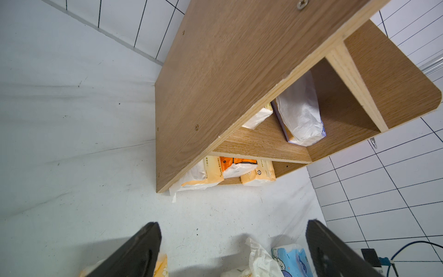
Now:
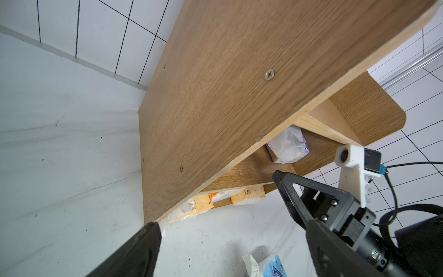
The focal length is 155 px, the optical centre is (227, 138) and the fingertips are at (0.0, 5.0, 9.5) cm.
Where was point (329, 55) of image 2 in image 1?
out of view
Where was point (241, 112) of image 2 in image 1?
[267, 54]
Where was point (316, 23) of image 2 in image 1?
out of view
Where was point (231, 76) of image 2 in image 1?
[256, 20]
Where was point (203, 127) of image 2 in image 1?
[222, 80]
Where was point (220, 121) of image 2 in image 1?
[241, 69]
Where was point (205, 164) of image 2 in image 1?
[223, 116]
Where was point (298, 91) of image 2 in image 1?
[337, 11]
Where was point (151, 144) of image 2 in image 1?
[166, 112]
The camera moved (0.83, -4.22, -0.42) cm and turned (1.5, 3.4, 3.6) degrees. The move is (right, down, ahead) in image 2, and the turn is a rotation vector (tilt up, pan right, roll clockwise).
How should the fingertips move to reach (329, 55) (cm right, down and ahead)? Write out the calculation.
Match in image 1: out of view, so can't triangulate
Depth ≈ 9.0 cm
Right of the camera ≈ 5.9 cm
Down from the camera ≈ -4.5 cm
Offset = (right, down, depth) - fingertips = (5.9, -4.5, 9.0) - (0.0, 5.0, 9.5) = (5.9, -9.5, -0.5) cm
Would closing now pinch that exact spot? no
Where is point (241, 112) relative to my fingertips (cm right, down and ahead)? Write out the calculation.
Match in image 1: (267, 54)
Lens distortion: small
With the camera's turn undone = (267, 54) rotated by (-1.5, -3.4, -3.6) degrees = (252, 58)
Parallax in y = 58 - 112 = -54 px
Pixels from centre = 58 - 138 = -80 px
Depth = (focal length * move down - pixels from centre * move ahead) / parallax = (155 * (-4.22) - (-80) * (-0.42)) / (-54) = (-654.1 - 33.6) / (-54) = -687.7 / (-54) = 12.7 cm
Right of the camera = (x - centre x) * depth / focal length = (241 - 227) * 12.7 / 155 = 1.1 cm
Down from the camera = (y - centre y) * depth / focal length = (112 - 138) * 12.7 / 155 = -2.1 cm
Offset = (right, down, depth) - fingertips = (1.1, -2.1, 12.7) - (0.0, 5.0, 9.5) = (1.1, -7.1, 3.2) cm
Would closing now pinch that exact spot? no
